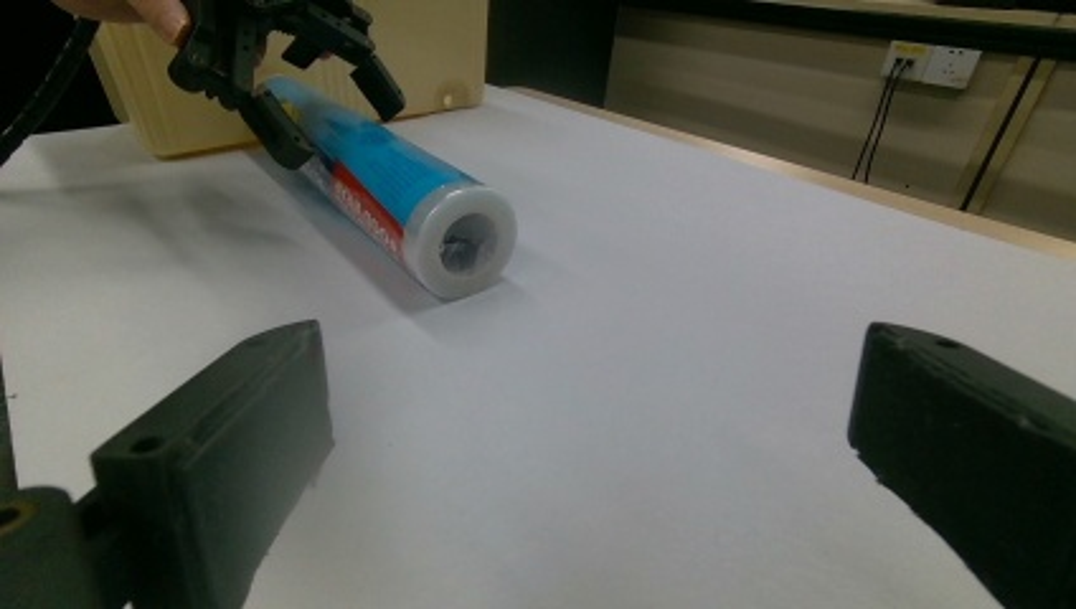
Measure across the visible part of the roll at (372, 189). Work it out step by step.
Actual size ≈ 5.3 cm
Opposite edges: (347, 217), (412, 146)
Size in the image = √((412 - 347)² + (217 - 146)²) = 96 px
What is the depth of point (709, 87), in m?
1.569
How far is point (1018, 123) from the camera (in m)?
1.131
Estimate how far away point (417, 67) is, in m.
0.533
